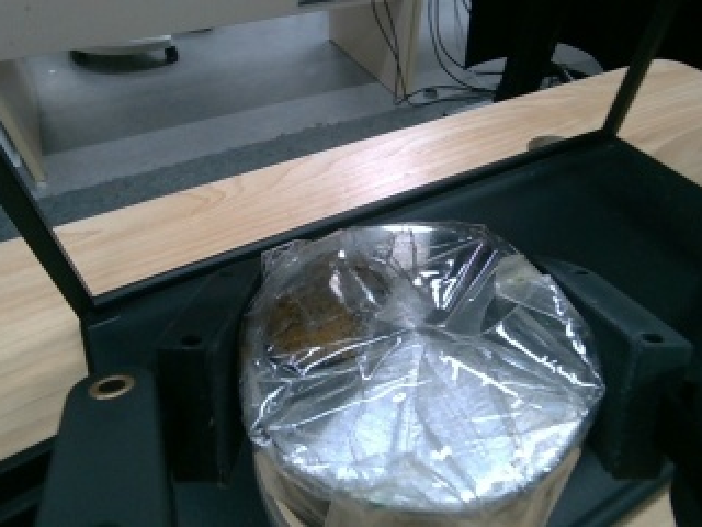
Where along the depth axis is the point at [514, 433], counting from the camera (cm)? Close to 6.5 centimetres.
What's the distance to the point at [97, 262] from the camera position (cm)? It's roughly 28.4 centimetres from the lens.
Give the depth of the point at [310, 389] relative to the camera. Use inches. Somewhere near 2.8 inches.
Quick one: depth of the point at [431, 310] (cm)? Roughly 8.0 centimetres.
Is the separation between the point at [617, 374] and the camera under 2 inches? no
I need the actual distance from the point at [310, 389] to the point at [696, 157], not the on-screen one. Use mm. Around 422 millimetres.
